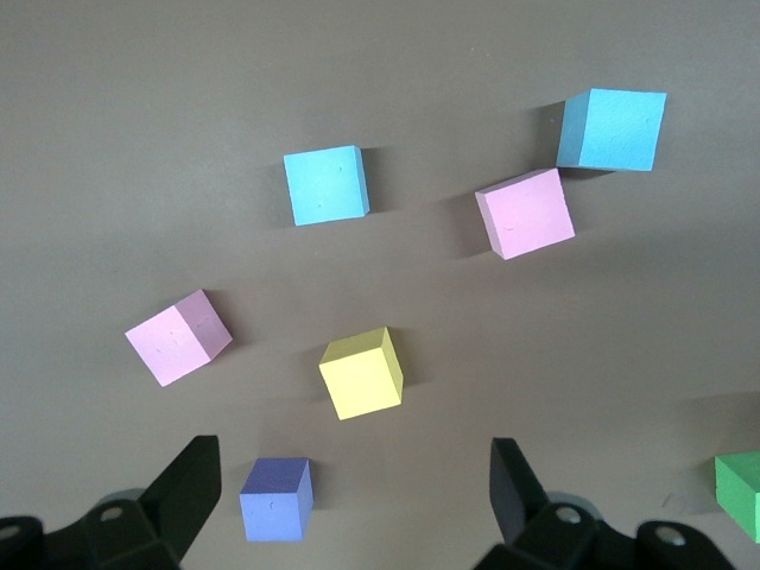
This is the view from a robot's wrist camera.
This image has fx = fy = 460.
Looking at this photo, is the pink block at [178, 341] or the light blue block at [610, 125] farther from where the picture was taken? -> The pink block
